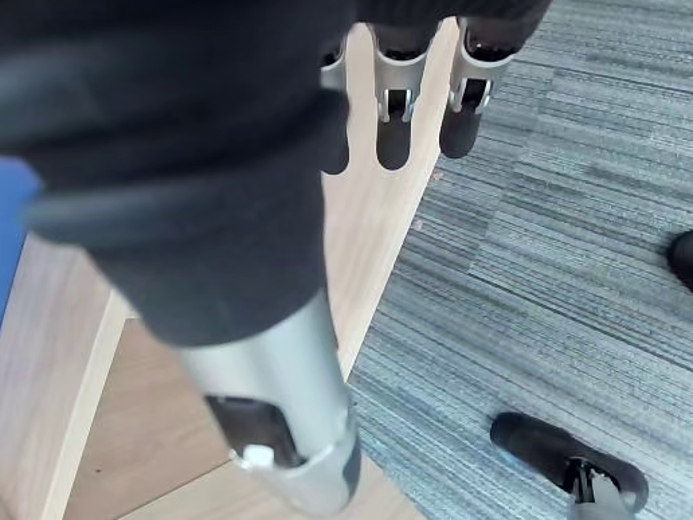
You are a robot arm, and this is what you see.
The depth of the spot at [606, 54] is 55 cm.
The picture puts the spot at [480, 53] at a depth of 13 cm.
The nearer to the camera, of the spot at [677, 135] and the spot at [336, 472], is the spot at [336, 472].
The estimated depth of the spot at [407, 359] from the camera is 66 cm.
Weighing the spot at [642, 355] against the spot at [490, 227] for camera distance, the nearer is the spot at [642, 355].
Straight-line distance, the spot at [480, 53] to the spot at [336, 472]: 12 cm.
